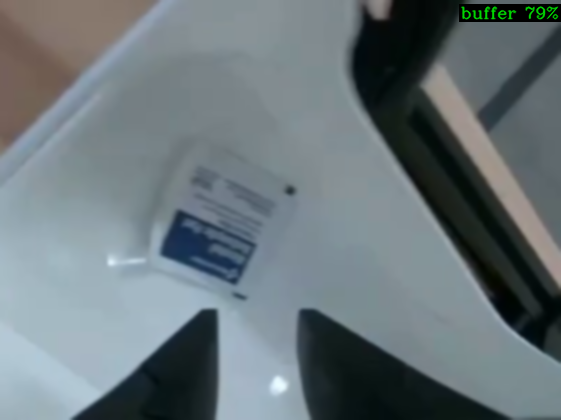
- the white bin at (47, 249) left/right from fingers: 3 inches left.
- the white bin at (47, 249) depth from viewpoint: 7 inches.
